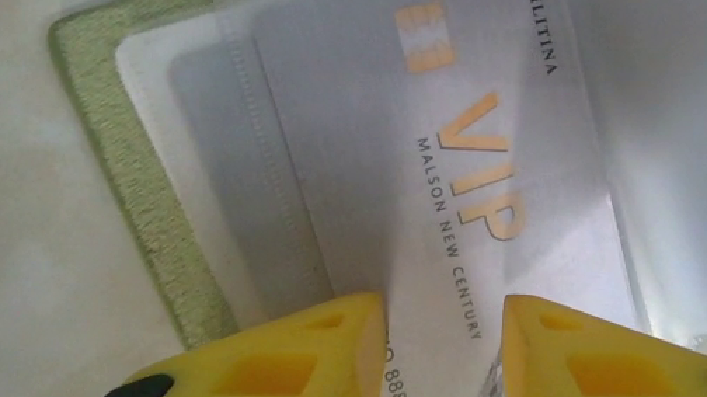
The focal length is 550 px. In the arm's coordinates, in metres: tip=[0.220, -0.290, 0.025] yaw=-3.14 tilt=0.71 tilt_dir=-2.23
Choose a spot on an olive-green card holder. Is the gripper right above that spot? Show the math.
Olive-green card holder: pixel (111, 145)
Spot straight below the gripper: (429, 315)
Error right in the picture ~ -0.051 m
Error up in the picture ~ 0.029 m
Picture right, in the arm's axes = (cos(yaw), sin(yaw)) = (cos(-3.14), sin(-3.14)) = (-1.000, -0.002)
Picture up, in the arm's axes = (-sin(yaw), cos(yaw)) = (0.002, -1.000)
Move = error right * picture right + error up * picture up = -0.051 * (-1.000, -0.002) + 0.029 * (0.002, -1.000) = (0.051, -0.029) m
Target = tip + move = (0.220, -0.290) + (0.051, -0.029) = (0.271, -0.319) m
Distance to move = sqrt(0.051**2 + (-0.029)**2) = 0.059 m
Lined up (within 0.02 m)? 0.059 >= 0.02, so no
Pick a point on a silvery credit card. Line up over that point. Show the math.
Silvery credit card: pixel (460, 145)
Spot straight below the gripper: (429, 315)
Error right in the picture ~ 0.003 m
Error up in the picture ~ 0.030 m
Picture right, in the arm's axes = (cos(yaw), sin(yaw)) = (cos(-3.14), sin(-3.14)) = (-1.000, -0.002)
Picture up, in the arm's axes = (-sin(yaw), cos(yaw)) = (0.002, -1.000)
Move = error right * picture right + error up * picture up = 0.003 * (-1.000, -0.002) + 0.030 * (0.002, -1.000) = (-0.003, -0.030) m
Target = tip + move = (0.220, -0.290) + (-0.003, -0.030) = (0.217, -0.320) m
Distance to move = sqrt((-0.003)**2 + (-0.030)**2) = 0.030 m
Lined up before moving (within 0.02 m)? 0.030 >= 0.02, so no
